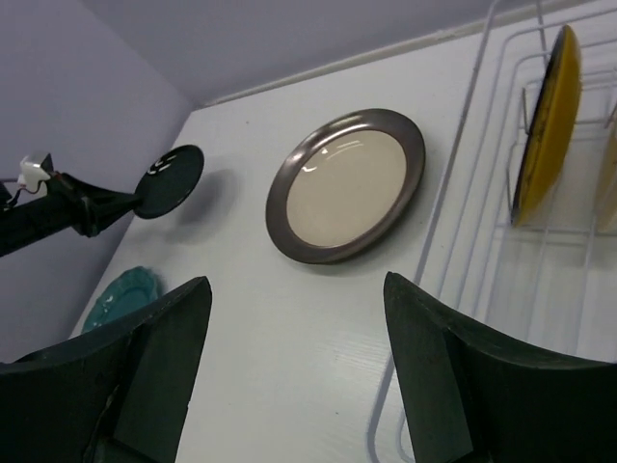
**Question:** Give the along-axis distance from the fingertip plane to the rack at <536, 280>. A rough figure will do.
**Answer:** ~90 mm

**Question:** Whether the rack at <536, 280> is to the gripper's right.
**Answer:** yes

